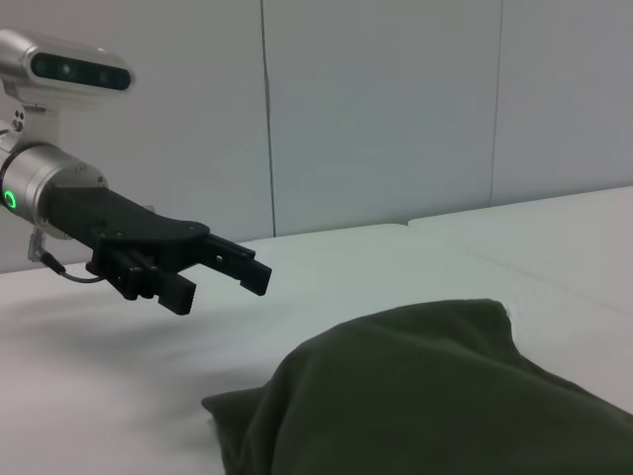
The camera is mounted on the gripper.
Depth reading at the spot at pixel 569,26?
[A] 39.5 inches [B] 67.7 inches
A
How far away does the spot at pixel 21,307 sit from the point where this was shot?
[A] 25.3 inches [B] 45.8 inches [C] 82.9 inches [D] 150.1 inches
A
How far off is the spot at pixel 275,305 from whoever took this picture?
[A] 7.8 inches [B] 13.9 inches [C] 24.8 inches
C
distance from the spot at pixel 569,26 to the spot at pixel 545,105?
[A] 5.1 inches [B] 0.7 inches [C] 2.7 inches [D] 1.4 inches
A
Taking 70 inches as the threshold, is the spot at pixel 116,134 beyond it from the camera?
[A] No [B] Yes
A
Find the depth of the spot at pixel 225,434.
[A] 15.6 inches [B] 28.6 inches
A
What's the camera's distance to the spot at pixel 277,221?
[A] 17.0 inches [B] 35.3 inches
B
